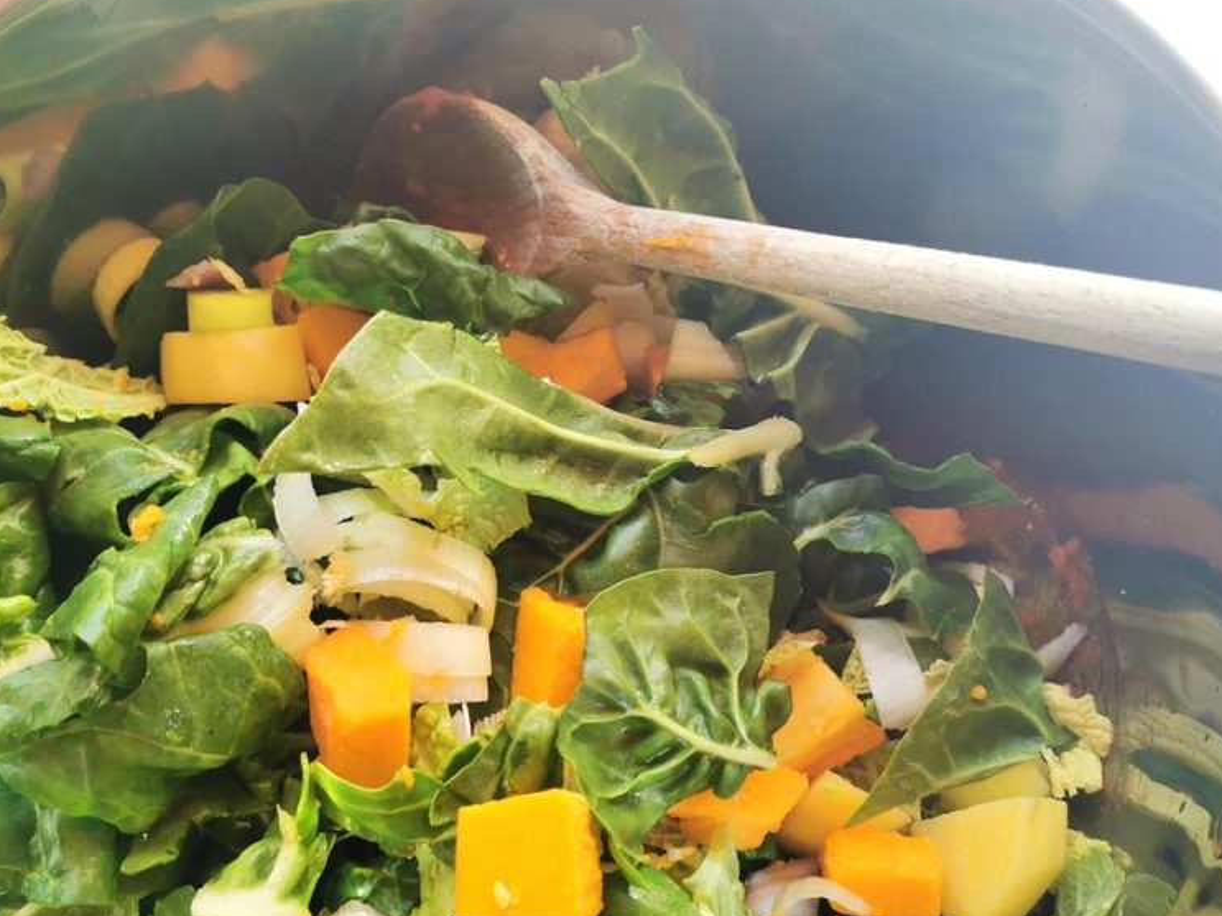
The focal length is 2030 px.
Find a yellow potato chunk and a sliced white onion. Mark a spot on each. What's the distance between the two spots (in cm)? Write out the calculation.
Yellow potato chunk: at (997, 857), depth: about 34.4 cm
Sliced white onion: at (413, 568), depth: about 35.2 cm
Offset across the image: about 11.1 cm
Depth offset = 35.2 - 34.4 = 0.8 cm
Straight-line distance = sqrt(offset across the image^2 + depth offset^2) = sqrt(11.1^2 + 0.8^2) = 11.1 cm
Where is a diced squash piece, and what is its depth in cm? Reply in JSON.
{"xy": [359, 706], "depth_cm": 33.6}
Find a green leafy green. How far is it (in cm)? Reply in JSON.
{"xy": [474, 421], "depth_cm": 35.1}
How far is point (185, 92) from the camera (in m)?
0.36
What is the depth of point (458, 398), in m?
0.35
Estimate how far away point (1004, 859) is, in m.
0.34
